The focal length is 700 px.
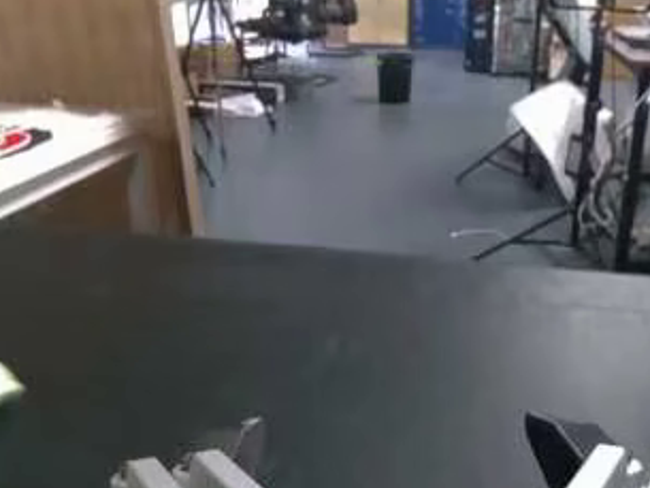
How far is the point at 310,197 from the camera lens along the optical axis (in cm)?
336.3

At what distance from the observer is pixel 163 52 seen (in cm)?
115.0

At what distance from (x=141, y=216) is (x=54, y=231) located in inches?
25.31

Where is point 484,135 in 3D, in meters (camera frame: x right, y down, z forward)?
(0.994, -0.671, 4.324)

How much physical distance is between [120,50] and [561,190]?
238.8 cm

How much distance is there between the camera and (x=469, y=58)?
22.048 ft

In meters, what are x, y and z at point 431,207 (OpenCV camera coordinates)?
(0.485, -0.162, 3.164)

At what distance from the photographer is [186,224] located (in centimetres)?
125.4

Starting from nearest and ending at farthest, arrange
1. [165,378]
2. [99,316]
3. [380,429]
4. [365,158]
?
[380,429]
[165,378]
[99,316]
[365,158]

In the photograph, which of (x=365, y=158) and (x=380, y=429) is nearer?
(x=380, y=429)

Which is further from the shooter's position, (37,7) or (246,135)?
(246,135)

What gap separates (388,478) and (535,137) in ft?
9.64

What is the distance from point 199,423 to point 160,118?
95.5 cm

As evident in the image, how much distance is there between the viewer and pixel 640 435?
0.40 meters

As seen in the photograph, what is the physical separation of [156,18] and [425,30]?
6.72 metres

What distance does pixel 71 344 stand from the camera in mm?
528

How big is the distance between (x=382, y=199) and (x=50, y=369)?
284.7 cm

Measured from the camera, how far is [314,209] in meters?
3.20

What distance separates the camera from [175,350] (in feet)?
1.68

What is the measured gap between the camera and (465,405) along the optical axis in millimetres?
436

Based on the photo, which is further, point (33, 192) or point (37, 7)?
point (37, 7)

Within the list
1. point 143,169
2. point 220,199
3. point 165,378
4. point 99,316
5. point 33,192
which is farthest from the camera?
point 220,199

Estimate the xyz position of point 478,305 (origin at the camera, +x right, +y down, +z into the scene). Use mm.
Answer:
(123, 49, 553)
